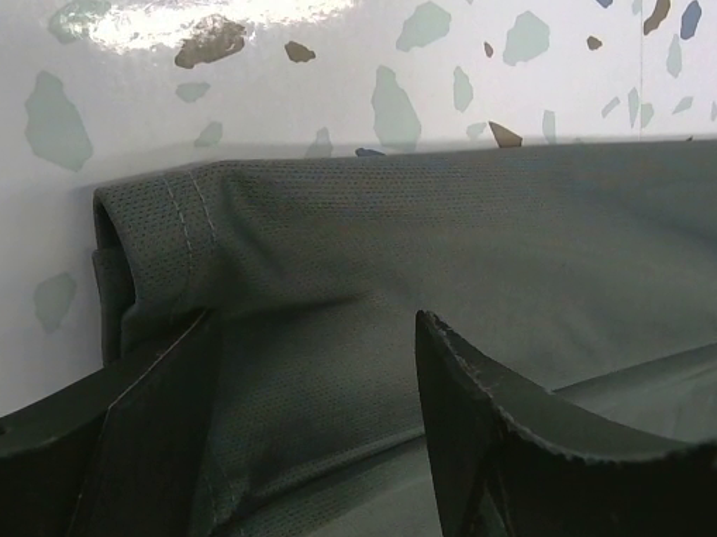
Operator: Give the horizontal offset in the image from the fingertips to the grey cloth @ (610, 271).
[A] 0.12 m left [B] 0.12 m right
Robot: [B]
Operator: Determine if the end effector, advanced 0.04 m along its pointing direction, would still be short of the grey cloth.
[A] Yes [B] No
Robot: [A]
